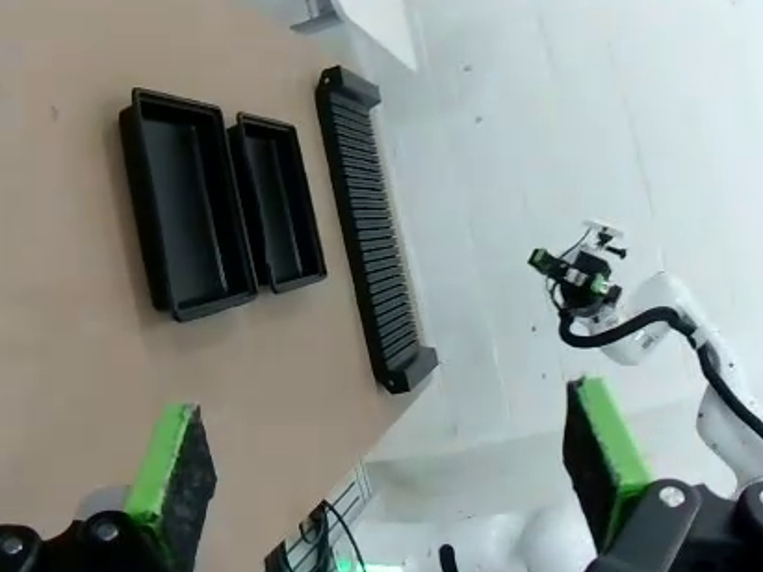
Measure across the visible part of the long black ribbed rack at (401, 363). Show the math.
True span ≈ 46.1 cm
Edge pixels: (340, 68), (409, 389)
Span in pixels = √((409 - 340)² + (389 - 68)²) = 328 px
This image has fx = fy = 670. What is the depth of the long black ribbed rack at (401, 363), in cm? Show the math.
Distance = focal length × true span / span in pixels = 670 × 46.1 / 328 = 94.2 cm
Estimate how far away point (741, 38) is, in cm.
186.7
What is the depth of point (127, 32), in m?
0.54
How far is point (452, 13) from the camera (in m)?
2.15
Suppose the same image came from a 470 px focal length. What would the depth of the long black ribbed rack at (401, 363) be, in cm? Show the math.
Distance = focal length × true span / span in pixels = 470 × 46.1 / 328 = 66.1 cm
